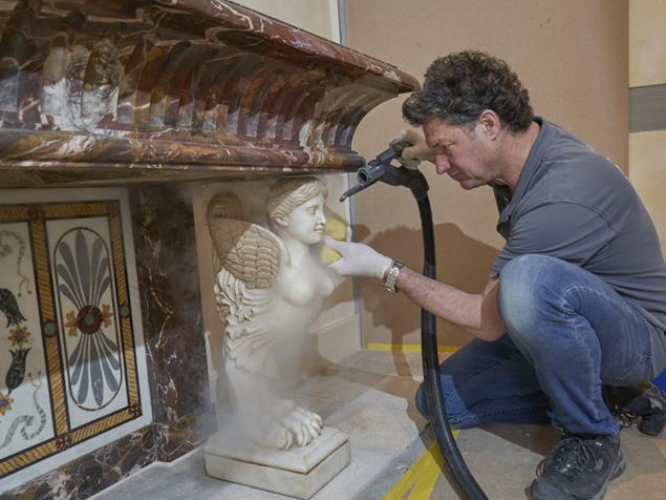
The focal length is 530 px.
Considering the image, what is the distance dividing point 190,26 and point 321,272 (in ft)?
2.50

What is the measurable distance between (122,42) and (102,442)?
3.51 feet

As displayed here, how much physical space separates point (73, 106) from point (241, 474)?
1022mm

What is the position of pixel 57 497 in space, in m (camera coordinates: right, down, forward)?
(-0.67, 0.60, 1.32)

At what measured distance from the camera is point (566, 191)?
4.05 feet

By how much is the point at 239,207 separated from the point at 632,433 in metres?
1.33

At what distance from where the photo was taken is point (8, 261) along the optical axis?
126 centimetres

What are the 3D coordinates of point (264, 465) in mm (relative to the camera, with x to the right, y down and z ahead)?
(-175, 558, 1384)

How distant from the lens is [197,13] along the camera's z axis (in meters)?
0.79

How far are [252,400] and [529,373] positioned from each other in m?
0.86

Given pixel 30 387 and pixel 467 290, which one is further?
pixel 467 290

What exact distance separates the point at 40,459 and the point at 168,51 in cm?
101

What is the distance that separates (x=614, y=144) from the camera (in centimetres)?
206

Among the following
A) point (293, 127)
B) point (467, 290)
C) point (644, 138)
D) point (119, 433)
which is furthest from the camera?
point (467, 290)

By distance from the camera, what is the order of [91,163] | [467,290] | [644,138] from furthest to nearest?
[467,290]
[644,138]
[91,163]

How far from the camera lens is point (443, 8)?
89.1 inches

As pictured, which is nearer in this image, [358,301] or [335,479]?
[335,479]

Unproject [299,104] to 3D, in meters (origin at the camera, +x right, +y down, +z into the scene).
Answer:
(-0.07, -0.32, 1.20)

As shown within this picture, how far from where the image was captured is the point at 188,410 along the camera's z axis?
1635mm

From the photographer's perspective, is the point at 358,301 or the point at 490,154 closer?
the point at 490,154

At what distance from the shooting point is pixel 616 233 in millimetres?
1276

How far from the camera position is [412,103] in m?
1.43

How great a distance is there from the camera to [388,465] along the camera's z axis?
148 centimetres
